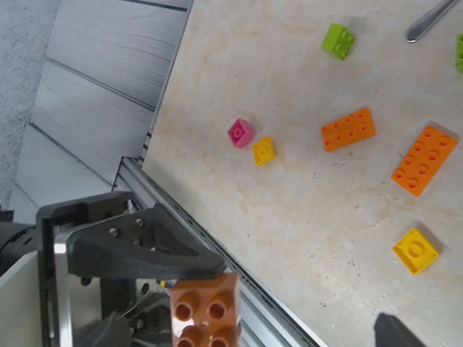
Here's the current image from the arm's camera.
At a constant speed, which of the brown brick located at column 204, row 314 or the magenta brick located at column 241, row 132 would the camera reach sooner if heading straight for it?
The brown brick.
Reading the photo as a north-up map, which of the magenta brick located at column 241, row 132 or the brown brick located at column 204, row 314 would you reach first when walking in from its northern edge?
The magenta brick.
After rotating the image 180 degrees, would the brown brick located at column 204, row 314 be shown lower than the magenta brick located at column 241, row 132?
No.
